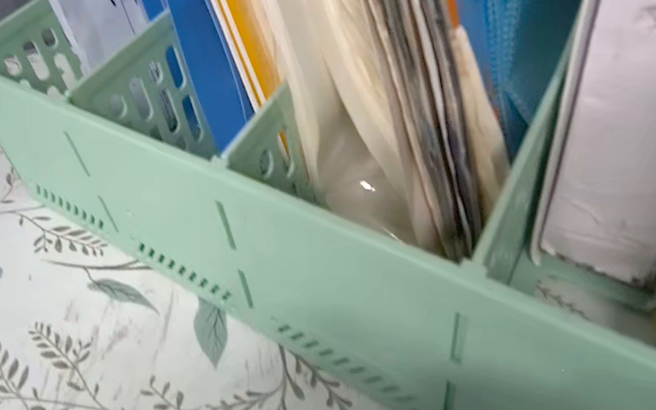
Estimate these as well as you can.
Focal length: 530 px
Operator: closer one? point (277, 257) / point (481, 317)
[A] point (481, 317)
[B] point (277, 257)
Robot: A
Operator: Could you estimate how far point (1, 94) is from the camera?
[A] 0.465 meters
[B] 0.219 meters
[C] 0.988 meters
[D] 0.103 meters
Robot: B
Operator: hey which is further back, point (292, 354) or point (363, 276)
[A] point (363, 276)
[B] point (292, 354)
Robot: B
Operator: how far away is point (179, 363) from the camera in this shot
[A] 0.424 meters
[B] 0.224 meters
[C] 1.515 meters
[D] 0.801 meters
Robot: B
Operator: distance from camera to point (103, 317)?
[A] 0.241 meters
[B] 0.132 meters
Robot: A
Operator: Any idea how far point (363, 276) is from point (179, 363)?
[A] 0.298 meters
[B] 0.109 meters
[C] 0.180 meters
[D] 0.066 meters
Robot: B
